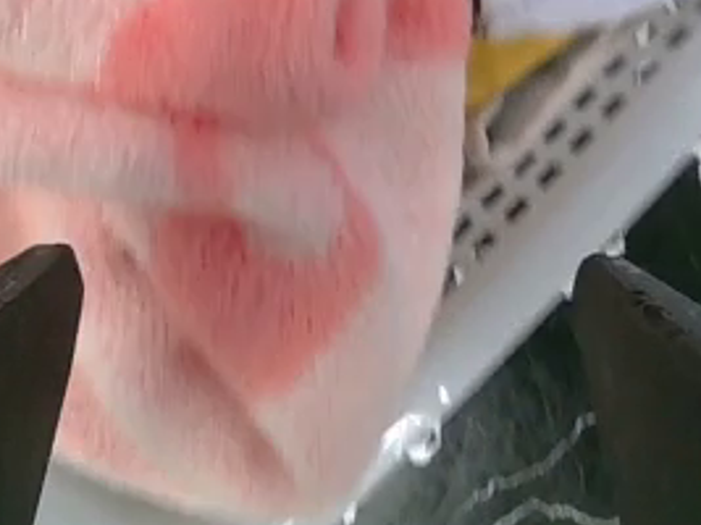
In this picture, how far from the camera is the spot at [195, 400] in cm?
=> 18 centimetres
What's the z-distance of the spot at [187, 248] from the camera in cm?
=> 17 centimetres
The spot at [290, 418] vs the spot at [515, 297]: is the first one farther from the camera? Answer yes or no.
=> no
dist the spot at [526, 416] to the spot at [290, 418] in cm?
=> 16 centimetres
How far back from the lens is the spot at [526, 416] in cm?
=> 32 centimetres
Camera distance of the spot at [529, 132] in cm?
=> 23 centimetres
